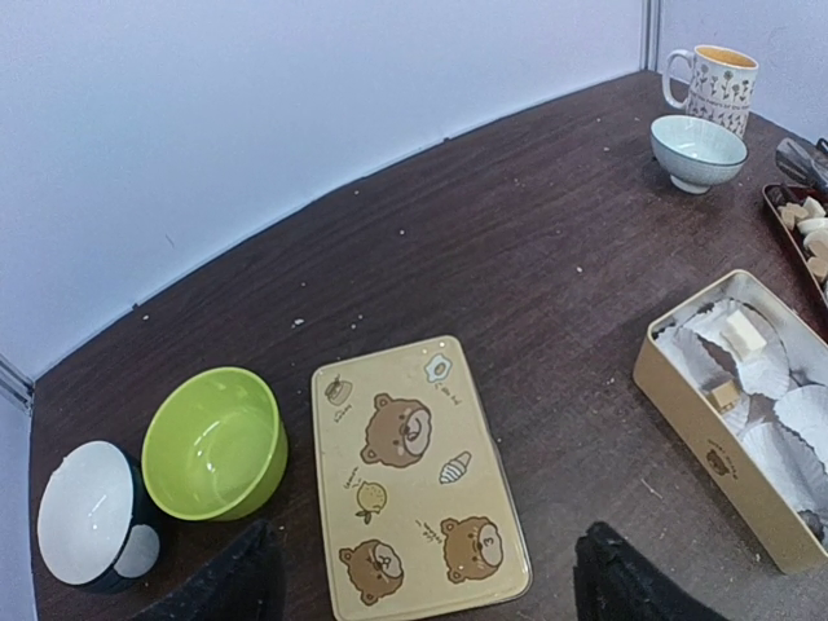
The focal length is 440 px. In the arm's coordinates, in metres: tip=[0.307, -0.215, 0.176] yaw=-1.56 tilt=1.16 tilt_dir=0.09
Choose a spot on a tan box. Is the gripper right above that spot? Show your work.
Tan box: at (707, 435)
Spot straight below the gripper: (480, 603)
Gap right in the image ≈ 0.145 m
Gap up in the image ≈ 0.076 m
Image right, in the arm's axes = (cos(yaw), sin(yaw)) = (cos(-1.56), sin(-1.56)) = (0.011, -1.000)
Image up, in the arm's axes = (-sin(yaw), cos(yaw)) = (1.000, 0.011)
Move = gap right * image right + gap up * image up = 0.145 * (0.011, -1.000) + 0.076 * (1.000, 0.011) = (0.078, -0.144) m
Target = tip + move = (0.307, -0.215) + (0.078, -0.144) = (0.385, -0.359) m
Distance to move = sqrt(0.078^2 + (-0.144)^2) = 0.164 m
Lined up (within 0.02 m)? 0.164 >= 0.02, so no
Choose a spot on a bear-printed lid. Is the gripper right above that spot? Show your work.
Bear-printed lid: at (414, 479)
Spot straight below the gripper: (480, 603)
Gap right in the image ≈ -0.038 m
Gap up in the image ≈ 0.078 m
Image right, in the arm's axes = (cos(yaw), sin(yaw)) = (cos(-1.56), sin(-1.56)) = (0.011, -1.000)
Image up, in the arm's axes = (-sin(yaw), cos(yaw)) = (1.000, 0.011)
Move = gap right * image right + gap up * image up = -0.038 * (0.011, -1.000) + 0.078 * (1.000, 0.011) = (0.078, 0.039) m
Target = tip + move = (0.307, -0.215) + (0.078, 0.039) = (0.385, -0.176) m
Distance to move = sqrt(0.078^2 + 0.039^2) = 0.087 m
Lined up (within 0.02 m)? 0.087 >= 0.02, so no
